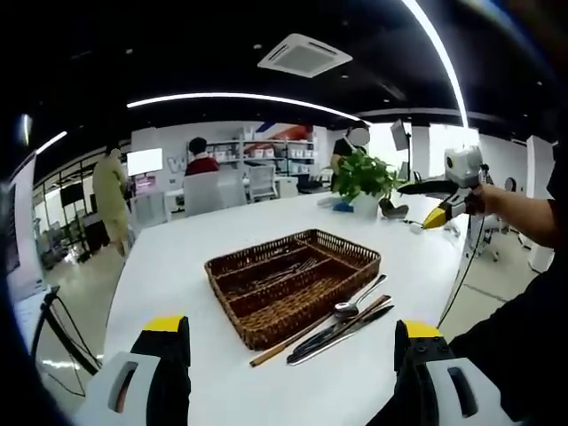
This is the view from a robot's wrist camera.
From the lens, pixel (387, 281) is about 0.394 m away.
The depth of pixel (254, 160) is 4.771 m.
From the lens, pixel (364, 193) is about 0.853 m away.
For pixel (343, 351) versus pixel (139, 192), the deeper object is pixel (139, 192).
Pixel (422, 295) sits 0.327 m from the camera.
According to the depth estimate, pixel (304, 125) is 5.117 m from the camera.
